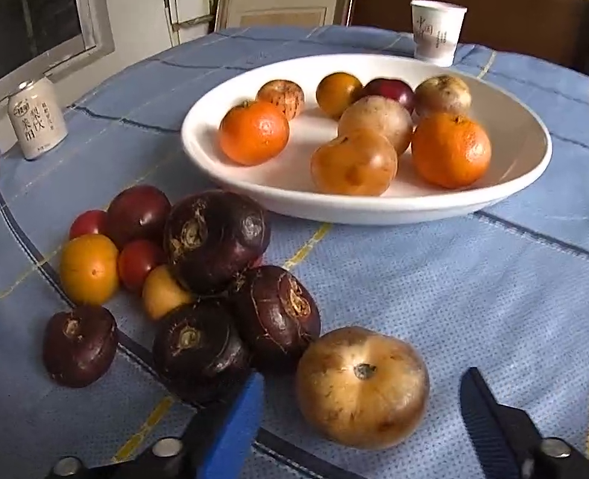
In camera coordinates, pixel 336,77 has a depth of 10.6 inches.
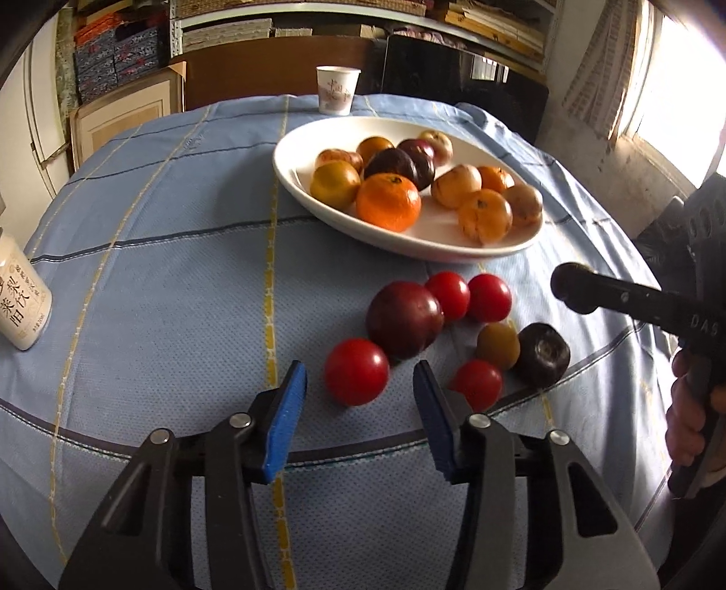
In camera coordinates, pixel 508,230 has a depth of 7.4 inches.
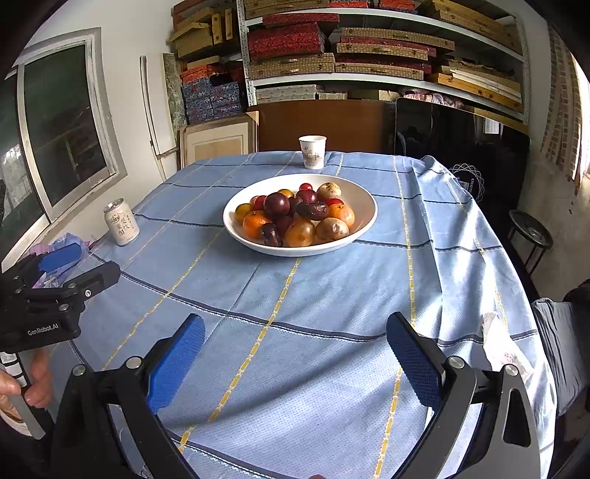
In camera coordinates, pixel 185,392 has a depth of 6.8 inches.
